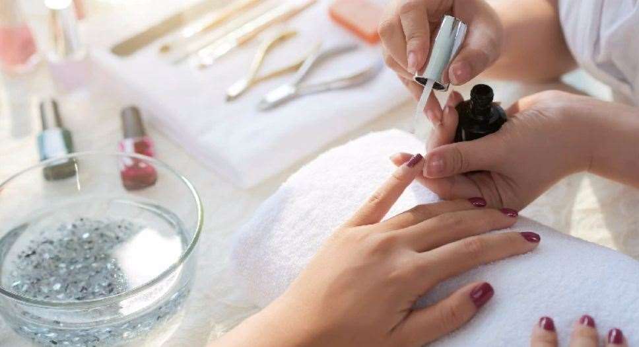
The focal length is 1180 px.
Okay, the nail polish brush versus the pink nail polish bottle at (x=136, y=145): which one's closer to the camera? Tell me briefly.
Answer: The nail polish brush sits closer.
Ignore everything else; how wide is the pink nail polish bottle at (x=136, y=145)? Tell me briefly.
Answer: roughly 25 millimetres
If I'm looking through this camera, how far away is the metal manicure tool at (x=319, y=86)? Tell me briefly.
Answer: Maybe 936 millimetres.
